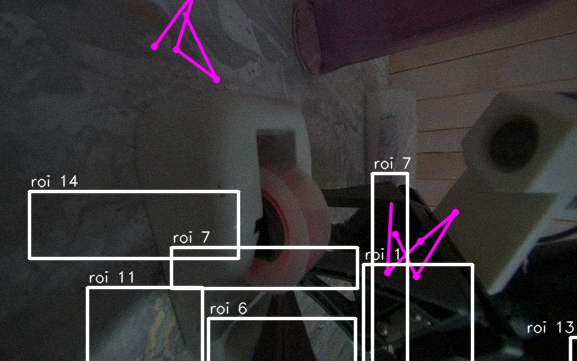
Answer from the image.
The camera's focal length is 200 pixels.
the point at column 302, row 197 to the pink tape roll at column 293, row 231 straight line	1.1 cm
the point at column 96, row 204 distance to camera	7.2 cm
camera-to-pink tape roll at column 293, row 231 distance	7.0 cm
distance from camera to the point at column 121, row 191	7.8 cm
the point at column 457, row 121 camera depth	45.0 cm
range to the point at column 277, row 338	6.6 cm
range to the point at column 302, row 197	7.2 cm
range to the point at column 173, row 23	8.8 cm
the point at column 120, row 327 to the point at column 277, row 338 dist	6.5 cm
